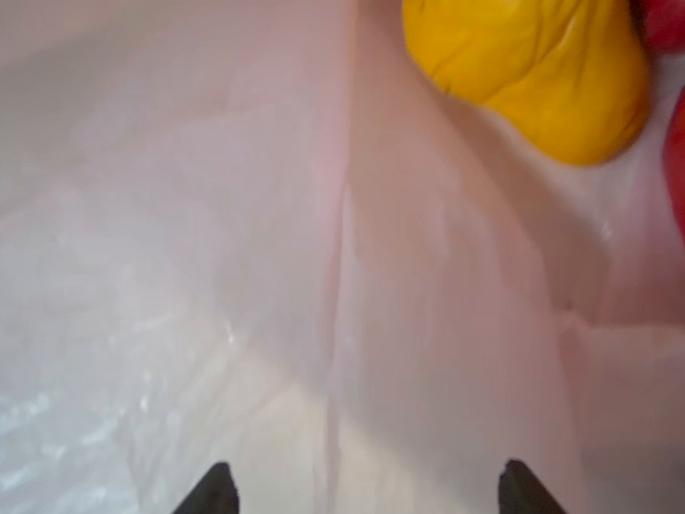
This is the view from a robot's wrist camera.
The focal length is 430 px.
Q1. Is the pixel column number of the bag at (131, 234) higher than that of the image's centre column?
A1. no

Q2. Were the yellow fruit at (519, 29) dragged directly away from the gripper, would it drift left or right in this view?
A2. right

Q3. One statement says the bag at (131, 234) is right of the image centre; another says it is left. Which should be accepted, the first or the second?
A3. the second

